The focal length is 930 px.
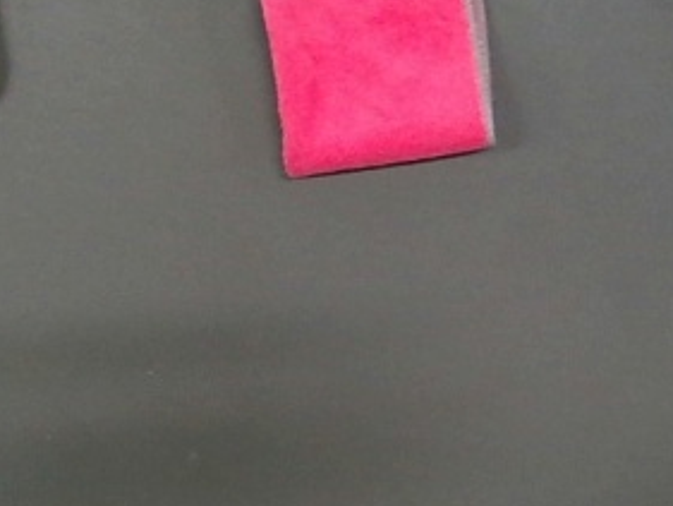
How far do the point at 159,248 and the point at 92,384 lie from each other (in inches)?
4.02

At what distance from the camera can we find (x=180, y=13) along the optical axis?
54.6cm

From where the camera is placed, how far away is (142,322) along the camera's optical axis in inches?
23.12

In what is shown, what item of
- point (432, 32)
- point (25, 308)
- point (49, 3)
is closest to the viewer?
point (432, 32)

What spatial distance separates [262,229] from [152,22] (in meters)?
0.14

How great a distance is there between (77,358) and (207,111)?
180mm

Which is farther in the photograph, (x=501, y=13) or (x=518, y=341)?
(x=518, y=341)

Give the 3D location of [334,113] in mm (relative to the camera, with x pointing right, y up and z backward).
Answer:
(-1, 79, -532)

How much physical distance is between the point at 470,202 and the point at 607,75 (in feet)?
0.35

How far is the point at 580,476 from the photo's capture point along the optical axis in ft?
1.90

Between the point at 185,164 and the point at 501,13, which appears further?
the point at 185,164

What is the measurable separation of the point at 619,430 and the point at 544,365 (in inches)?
2.47

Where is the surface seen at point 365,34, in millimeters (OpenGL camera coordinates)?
(16, 123, -523)

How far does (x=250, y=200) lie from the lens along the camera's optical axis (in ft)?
1.85

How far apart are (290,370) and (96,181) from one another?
0.17 m

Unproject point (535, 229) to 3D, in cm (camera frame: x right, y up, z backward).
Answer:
(11.9, 1.4, -55.1)

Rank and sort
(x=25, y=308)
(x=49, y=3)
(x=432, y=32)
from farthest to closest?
(x=25, y=308), (x=49, y=3), (x=432, y=32)

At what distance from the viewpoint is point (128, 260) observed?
0.58 meters

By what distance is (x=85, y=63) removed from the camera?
559mm

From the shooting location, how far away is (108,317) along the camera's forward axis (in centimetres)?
58.9

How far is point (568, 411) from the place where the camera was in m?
0.57

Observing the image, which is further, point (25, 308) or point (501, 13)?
point (25, 308)

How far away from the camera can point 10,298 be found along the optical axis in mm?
593
